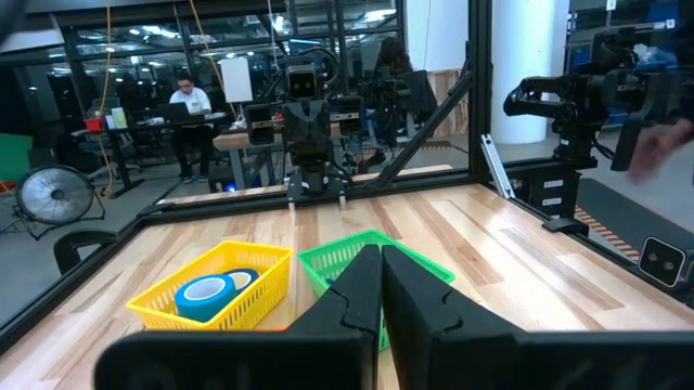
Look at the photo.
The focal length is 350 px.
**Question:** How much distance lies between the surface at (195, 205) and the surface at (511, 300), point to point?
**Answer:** 0.66 m

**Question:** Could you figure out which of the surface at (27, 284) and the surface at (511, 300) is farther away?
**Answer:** the surface at (27, 284)

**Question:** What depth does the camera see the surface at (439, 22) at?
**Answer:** 4.05 m

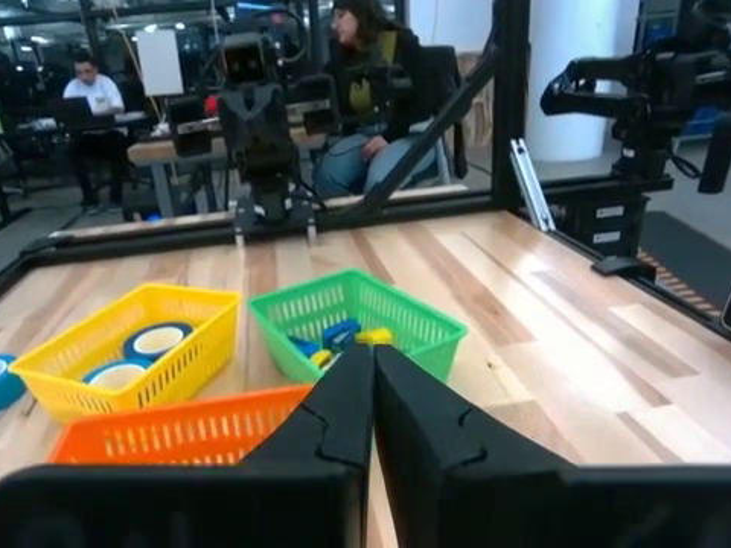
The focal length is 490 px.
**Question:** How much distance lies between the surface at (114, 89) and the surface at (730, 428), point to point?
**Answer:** 3.90 m

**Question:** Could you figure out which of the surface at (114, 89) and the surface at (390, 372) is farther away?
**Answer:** the surface at (114, 89)

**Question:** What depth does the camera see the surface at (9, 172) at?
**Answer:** 3.64 m

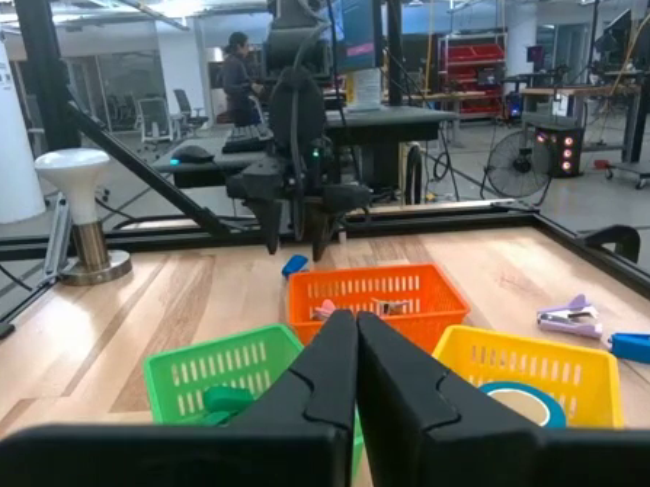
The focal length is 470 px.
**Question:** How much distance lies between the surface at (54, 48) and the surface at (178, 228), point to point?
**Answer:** 0.32 m

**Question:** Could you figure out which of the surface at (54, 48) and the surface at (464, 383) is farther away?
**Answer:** the surface at (54, 48)

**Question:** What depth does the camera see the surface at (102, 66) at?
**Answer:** 3.92 m

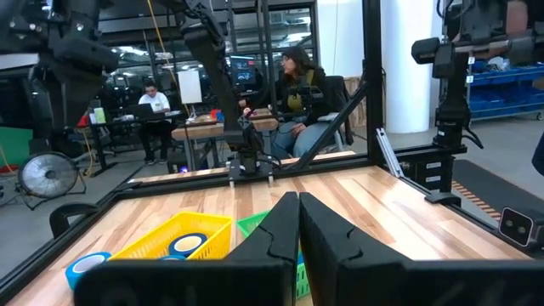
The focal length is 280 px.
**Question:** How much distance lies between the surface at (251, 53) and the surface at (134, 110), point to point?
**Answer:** 1.76 m

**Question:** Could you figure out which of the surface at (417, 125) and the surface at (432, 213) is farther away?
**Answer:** the surface at (417, 125)

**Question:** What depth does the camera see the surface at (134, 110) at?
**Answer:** 3.65 m

